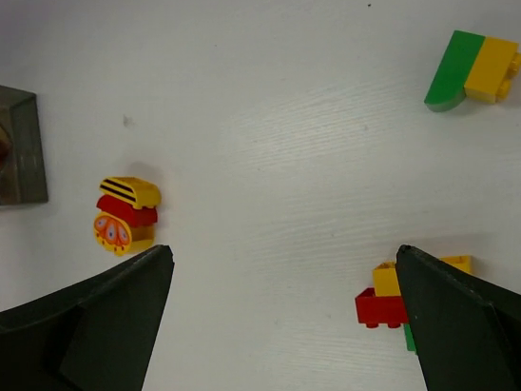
[request] Which way must you shift to be aligned with the yellow brick at <385, 278>: left or right?
[reply] right
[request] How much more must the gripper move forward for its fingers to be level with the yellow brick at <385, 278>?
[reply] 0.048 m
[request] From the tips of the fingers, how far forward along the approach axis is the green lego at <447, 90>?
[reply] 0.126 m
[request] Need the left-right offset of the green lego at <447, 90> wrt the fingertips.
[reply] 0.104 m right
